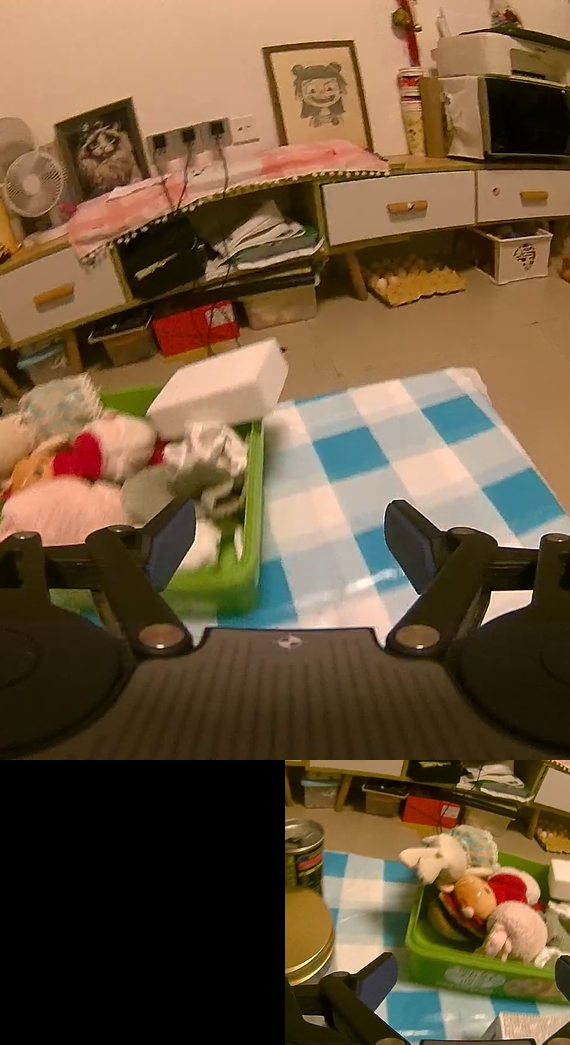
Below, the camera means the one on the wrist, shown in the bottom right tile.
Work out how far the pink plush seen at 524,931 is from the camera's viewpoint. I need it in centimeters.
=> 26.1
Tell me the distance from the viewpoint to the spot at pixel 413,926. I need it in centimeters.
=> 27.3
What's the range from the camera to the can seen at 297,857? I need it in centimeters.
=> 22.1
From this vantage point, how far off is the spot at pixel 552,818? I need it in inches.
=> 54.3
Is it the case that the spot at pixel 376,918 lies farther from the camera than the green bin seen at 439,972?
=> Yep
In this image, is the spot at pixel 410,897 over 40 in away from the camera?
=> Nope
